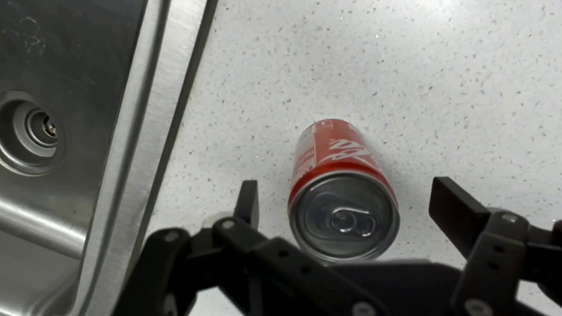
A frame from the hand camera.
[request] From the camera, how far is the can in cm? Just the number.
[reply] 17.4
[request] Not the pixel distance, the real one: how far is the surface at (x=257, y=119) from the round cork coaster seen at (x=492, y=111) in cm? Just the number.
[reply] Not visible
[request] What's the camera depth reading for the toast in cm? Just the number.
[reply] Can't see any toast
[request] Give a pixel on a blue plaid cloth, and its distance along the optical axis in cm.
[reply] No blue plaid cloth in this image
